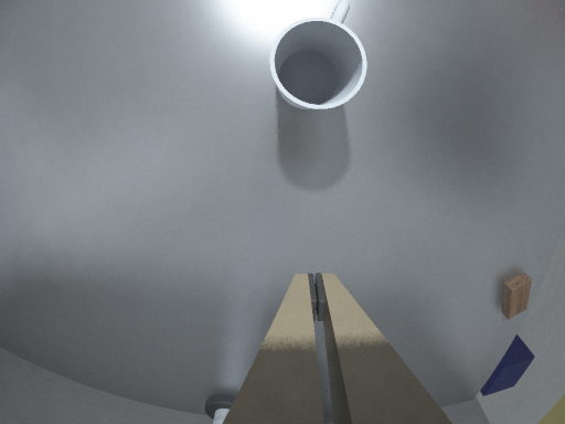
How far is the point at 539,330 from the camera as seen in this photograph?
5.357ft

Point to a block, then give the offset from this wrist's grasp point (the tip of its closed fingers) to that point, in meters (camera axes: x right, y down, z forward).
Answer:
[515, 295], offset (0.363, 0.104, 0.225)

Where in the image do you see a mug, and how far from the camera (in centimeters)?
(318,61), 26.6 centimeters

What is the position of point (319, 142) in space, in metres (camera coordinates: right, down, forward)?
(0.039, -0.073, 0.299)

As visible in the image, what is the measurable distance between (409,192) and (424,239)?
0.224 ft

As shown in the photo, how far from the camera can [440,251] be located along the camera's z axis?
13.49 inches

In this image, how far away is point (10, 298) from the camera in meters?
0.403

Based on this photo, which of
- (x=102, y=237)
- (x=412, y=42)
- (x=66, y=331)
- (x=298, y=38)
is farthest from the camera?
(x=66, y=331)

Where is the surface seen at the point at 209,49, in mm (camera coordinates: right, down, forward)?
(-77, -172, 265)

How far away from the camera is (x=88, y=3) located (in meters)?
0.235

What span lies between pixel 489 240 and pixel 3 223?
0.789 m

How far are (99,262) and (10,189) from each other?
21.1cm

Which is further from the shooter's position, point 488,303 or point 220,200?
point 488,303

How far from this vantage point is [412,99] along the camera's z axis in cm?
27.9

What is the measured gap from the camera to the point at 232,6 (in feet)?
0.813

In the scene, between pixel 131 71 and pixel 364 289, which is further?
pixel 364 289

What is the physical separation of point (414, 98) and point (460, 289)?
284 millimetres

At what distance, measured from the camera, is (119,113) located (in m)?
0.287

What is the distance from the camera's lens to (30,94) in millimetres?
271
